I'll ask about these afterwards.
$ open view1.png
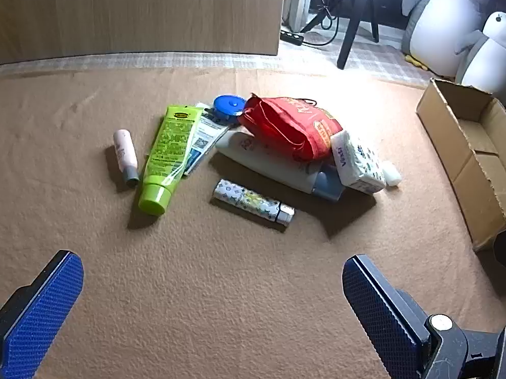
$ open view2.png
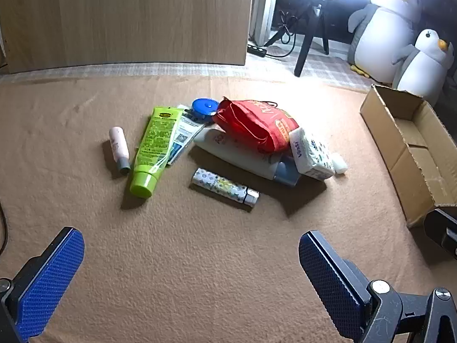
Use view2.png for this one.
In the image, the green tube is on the left.
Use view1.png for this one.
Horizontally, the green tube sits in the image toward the left.
